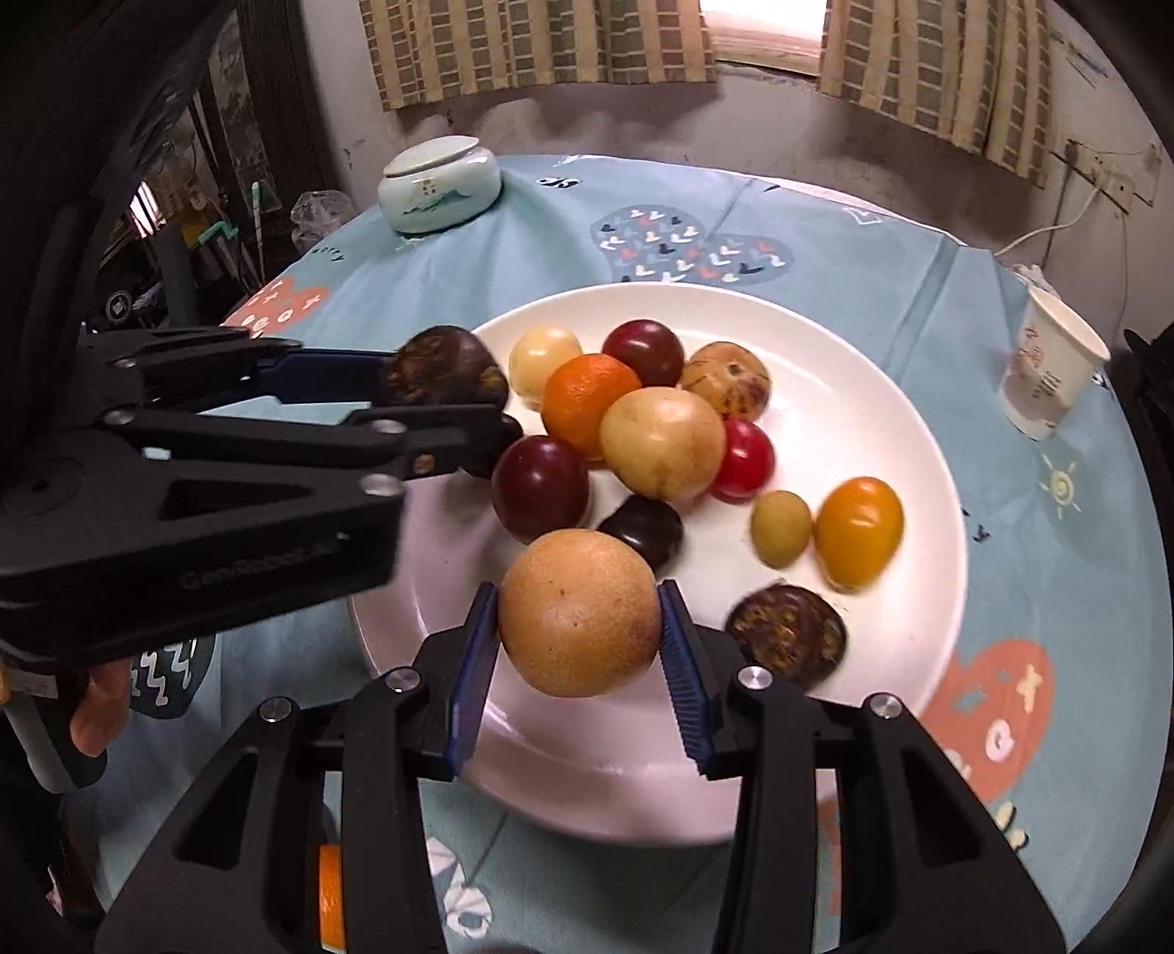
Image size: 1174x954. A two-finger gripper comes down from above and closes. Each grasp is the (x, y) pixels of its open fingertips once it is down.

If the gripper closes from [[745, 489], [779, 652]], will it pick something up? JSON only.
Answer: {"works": false, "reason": "slips"}

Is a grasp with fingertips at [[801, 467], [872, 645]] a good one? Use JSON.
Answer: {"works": true}

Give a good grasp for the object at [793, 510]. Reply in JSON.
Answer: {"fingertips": [[818, 487], [860, 617]]}

